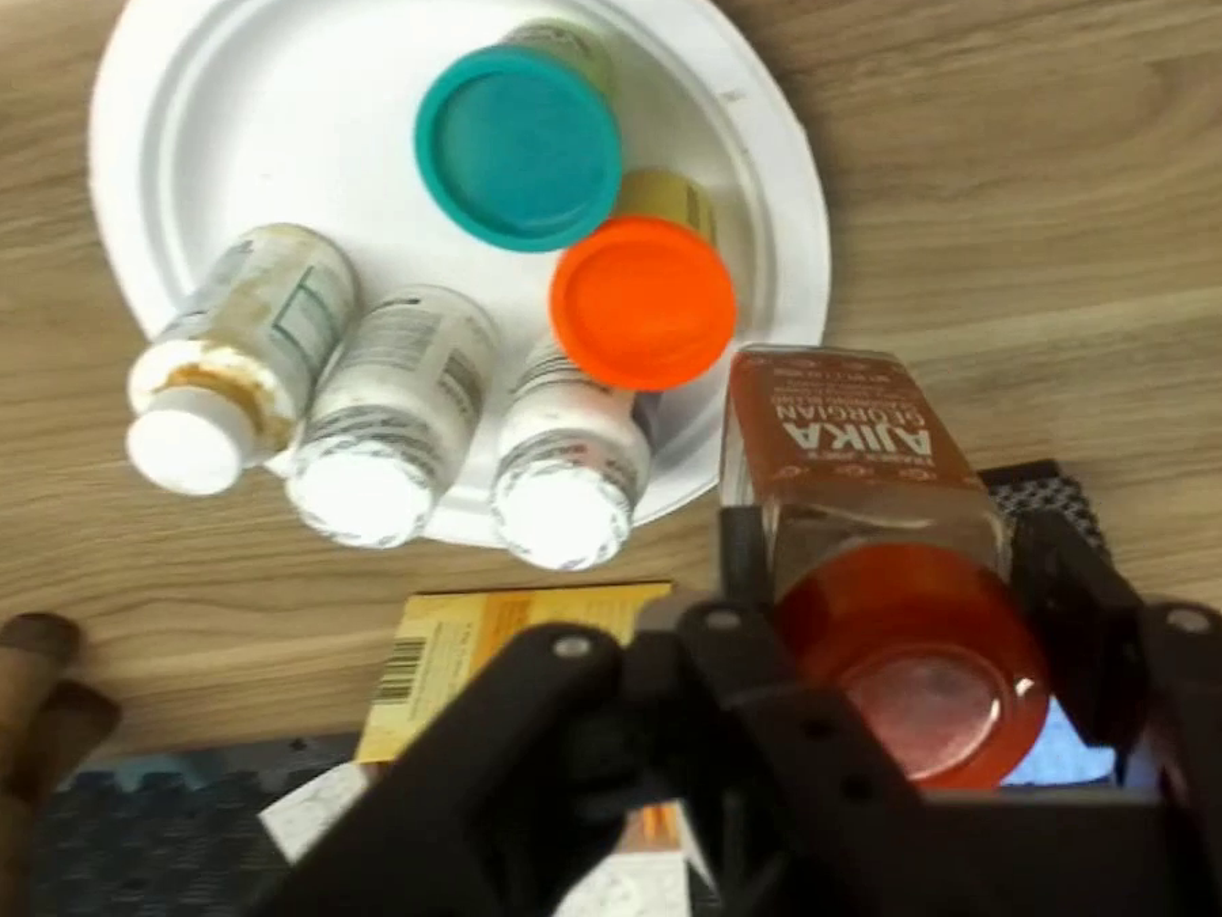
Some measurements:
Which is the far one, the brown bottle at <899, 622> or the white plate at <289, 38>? The white plate is further away.
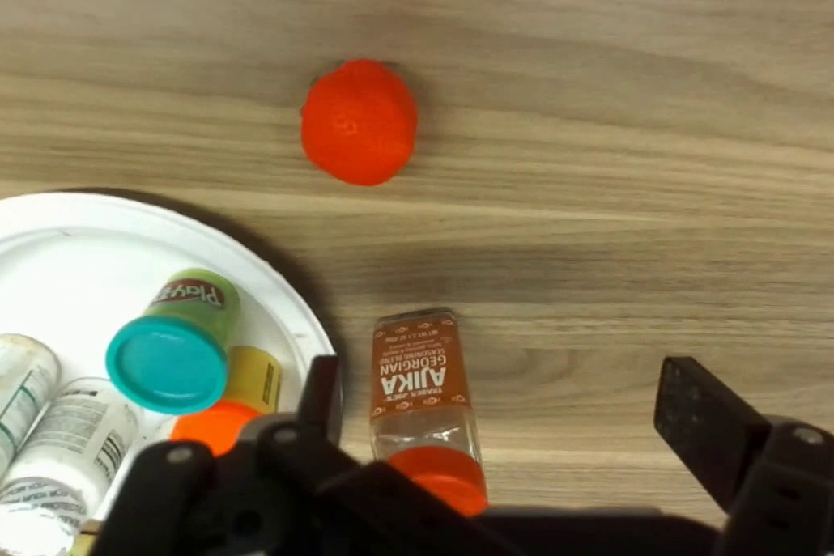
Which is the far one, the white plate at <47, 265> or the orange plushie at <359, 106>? The white plate is further away.
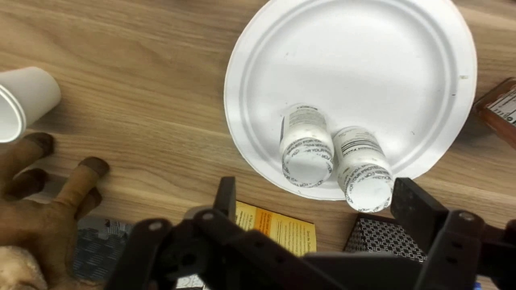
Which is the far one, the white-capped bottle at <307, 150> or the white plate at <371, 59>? The white plate is further away.
